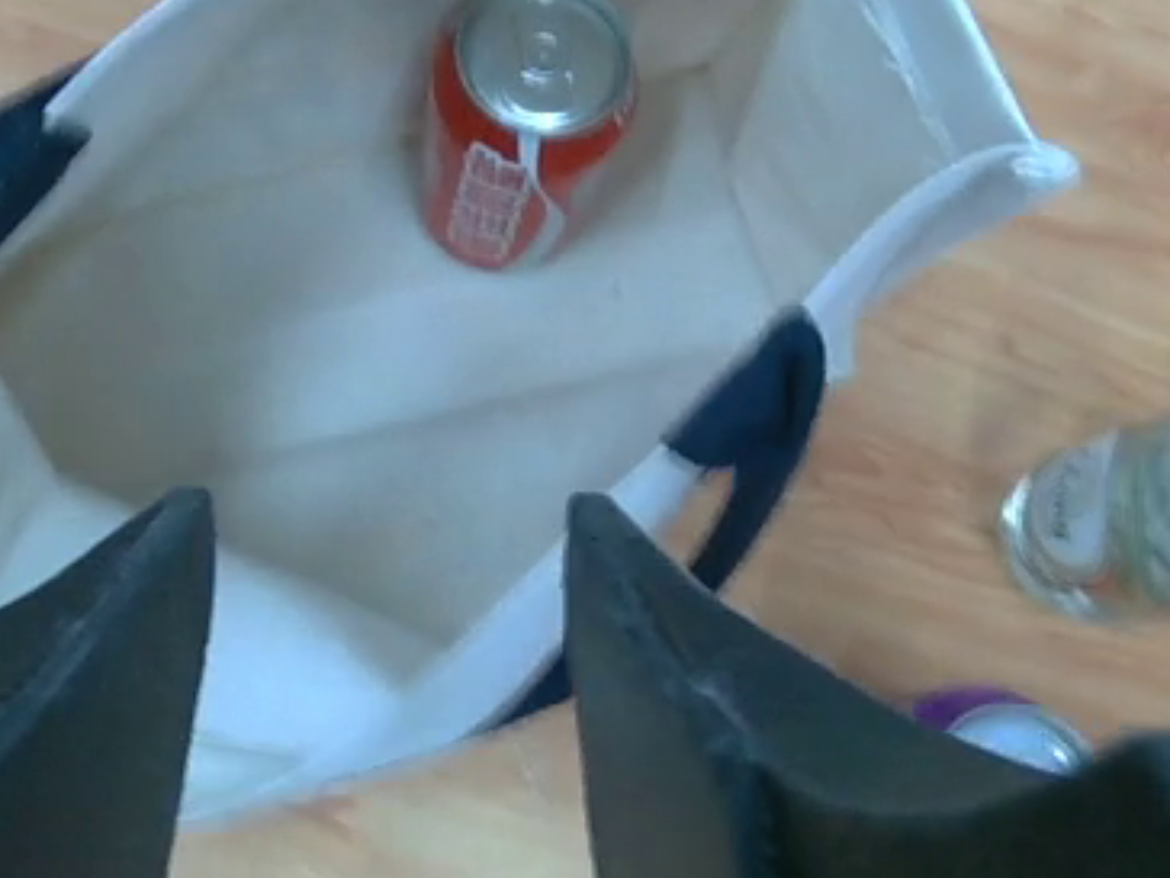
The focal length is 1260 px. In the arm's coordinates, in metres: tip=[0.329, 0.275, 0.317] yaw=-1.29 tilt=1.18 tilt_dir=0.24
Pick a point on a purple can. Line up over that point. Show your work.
Purple can: pixel (998, 722)
Going straight down, the gripper lands at: (360, 639)
Gap right in the image ~ 0.175 m
Gap up in the image ~ -0.018 m
Image right, in the arm's axes = (cos(yaw), sin(yaw)) = (cos(-1.29), sin(-1.29)) = (0.277, -0.961)
Image up, in the arm's axes = (-sin(yaw), cos(yaw)) = (0.961, 0.277)
Move = gap right * image right + gap up * image up = 0.175 * (0.277, -0.961) + (-0.018) * (0.961, 0.277) = (0.031, -0.173) m
Target = tip + move = (0.329, 0.275) + (0.031, -0.173) = (0.360, 0.102) m
Length of the move = sqrt(0.031**2 + (-0.173)**2) = 0.176 m
Lined up before moving (within 0.02 m)? 0.176 >= 0.02, so no
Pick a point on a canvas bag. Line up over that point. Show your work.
Canvas bag: pixel (162, 274)
Going straight down, the gripper lands at: (360, 639)
Gap right in the image ~ -0.073 m
Gap up in the image ~ 0.145 m
Image right, in the arm's axes = (cos(yaw), sin(yaw)) = (cos(-1.29), sin(-1.29)) = (0.277, -0.961)
Image up, in the arm's axes = (-sin(yaw), cos(yaw)) = (0.961, 0.277)
Move = gap right * image right + gap up * image up = -0.073 * (0.277, -0.961) + 0.145 * (0.961, 0.277) = (0.119, 0.110) m
Target = tip + move = (0.329, 0.275) + (0.119, 0.110) = (0.448, 0.385) m
Length of the move = sqrt(0.119**2 + 0.110**2) = 0.162 m
Lined up before moving (within 0.02 m)? 0.162 >= 0.02, so no
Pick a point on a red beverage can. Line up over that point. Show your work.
Red beverage can: pixel (531, 78)
Going straight down, the gripper lands at: (360, 639)
Gap right in the image ~ 0.049 m
Gap up in the image ~ 0.168 m
Image right, in the arm's axes = (cos(yaw), sin(yaw)) = (cos(-1.29), sin(-1.29)) = (0.277, -0.961)
Image up, in the arm's axes = (-sin(yaw), cos(yaw)) = (0.961, 0.277)
Move = gap right * image right + gap up * image up = 0.049 * (0.277, -0.961) + 0.168 * (0.961, 0.277) = (0.175, -0.001) m
Target = tip + move = (0.329, 0.275) + (0.175, -0.001) = (0.504, 0.274) m
Length of the move = sqrt(0.175**2 + (-0.001)**2) = 0.175 m
Lined up before moving (within 0.02 m)? 0.175 >= 0.02, so no
